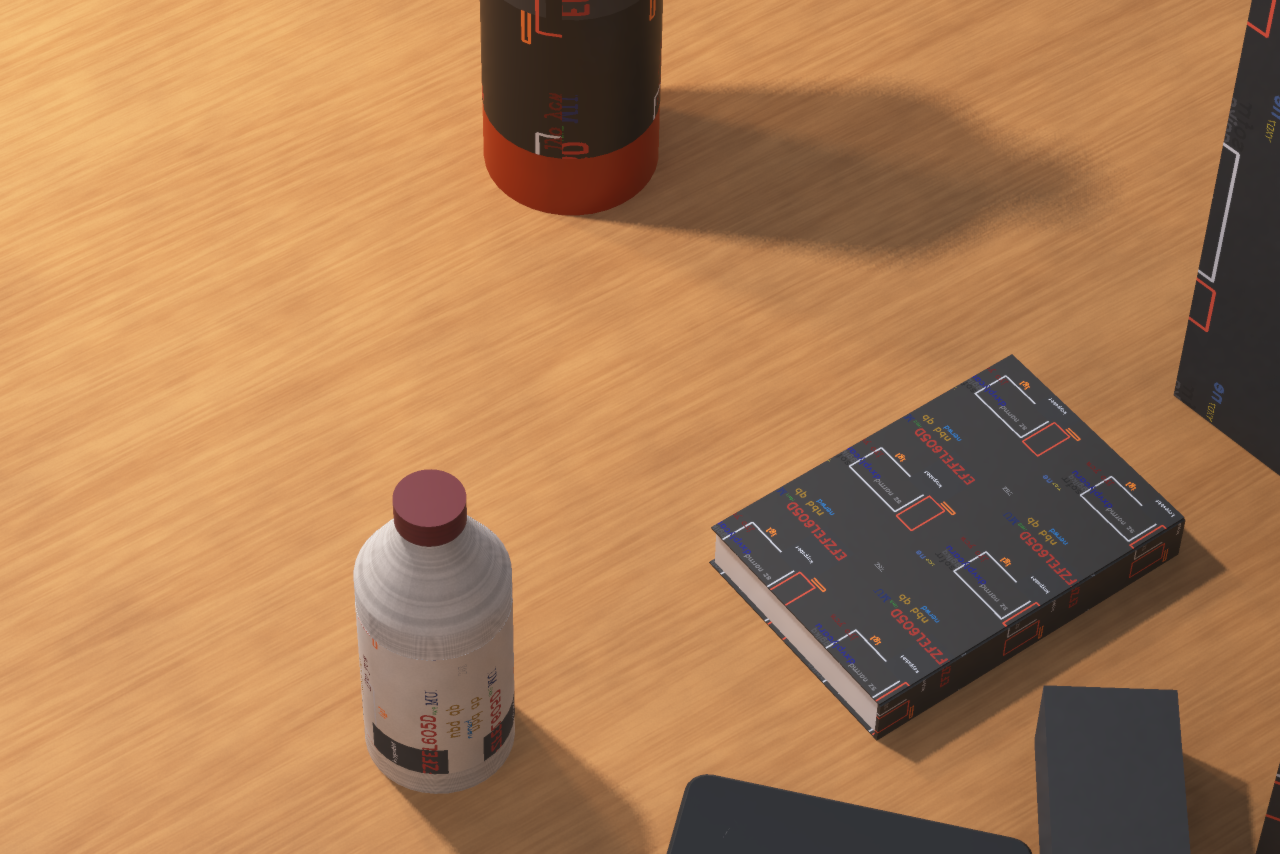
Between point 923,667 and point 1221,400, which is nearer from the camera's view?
point 923,667

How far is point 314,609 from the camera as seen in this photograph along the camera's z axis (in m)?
1.63

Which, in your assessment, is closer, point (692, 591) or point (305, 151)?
point (692, 591)

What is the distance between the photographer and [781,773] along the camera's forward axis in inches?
62.25

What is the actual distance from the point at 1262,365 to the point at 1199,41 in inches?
11.09

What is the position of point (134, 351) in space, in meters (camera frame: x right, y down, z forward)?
(-0.241, -0.036, 1.732)

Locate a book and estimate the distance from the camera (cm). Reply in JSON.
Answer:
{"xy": [945, 544], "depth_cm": 163.1}

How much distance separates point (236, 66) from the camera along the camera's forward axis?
6.093ft

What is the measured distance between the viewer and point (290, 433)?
170.1 cm

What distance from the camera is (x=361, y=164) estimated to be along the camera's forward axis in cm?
181.4

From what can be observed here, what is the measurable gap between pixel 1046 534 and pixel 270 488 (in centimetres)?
35.8

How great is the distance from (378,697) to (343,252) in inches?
12.41

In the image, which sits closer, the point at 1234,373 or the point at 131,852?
the point at 131,852

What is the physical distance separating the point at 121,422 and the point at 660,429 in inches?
9.97

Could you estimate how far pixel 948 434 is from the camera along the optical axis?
167.2cm

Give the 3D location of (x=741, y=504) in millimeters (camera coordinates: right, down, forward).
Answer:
(47, 36, 1677)

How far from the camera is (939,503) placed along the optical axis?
1646 millimetres

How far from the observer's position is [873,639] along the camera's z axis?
1.60m
